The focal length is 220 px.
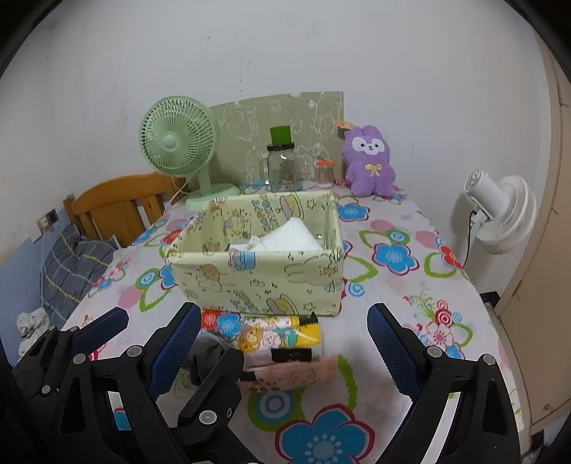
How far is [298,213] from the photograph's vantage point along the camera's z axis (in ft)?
1.096

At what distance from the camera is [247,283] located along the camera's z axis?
0.747 feet

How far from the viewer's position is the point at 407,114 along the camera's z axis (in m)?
0.509

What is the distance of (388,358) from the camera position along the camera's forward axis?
3.22 inches

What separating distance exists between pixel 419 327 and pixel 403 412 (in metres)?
0.106

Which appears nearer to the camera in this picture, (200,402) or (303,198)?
(200,402)

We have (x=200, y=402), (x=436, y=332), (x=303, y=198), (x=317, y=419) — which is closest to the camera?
(x=200, y=402)

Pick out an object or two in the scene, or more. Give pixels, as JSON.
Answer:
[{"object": "white floor fan", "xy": [499, 214]}]

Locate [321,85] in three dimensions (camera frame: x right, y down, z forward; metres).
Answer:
(0.109, -0.460, 0.510)

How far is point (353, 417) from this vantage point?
0.480 feet

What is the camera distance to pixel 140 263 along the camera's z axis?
388 mm

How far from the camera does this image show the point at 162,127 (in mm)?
404

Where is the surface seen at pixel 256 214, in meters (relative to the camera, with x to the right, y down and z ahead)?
(-0.043, -0.047, 0.344)

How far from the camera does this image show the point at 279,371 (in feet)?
0.547

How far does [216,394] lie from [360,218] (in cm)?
42.6

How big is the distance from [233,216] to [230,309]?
15.7 centimetres

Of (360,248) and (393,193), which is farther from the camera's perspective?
(393,193)

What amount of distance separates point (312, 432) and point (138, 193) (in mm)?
937
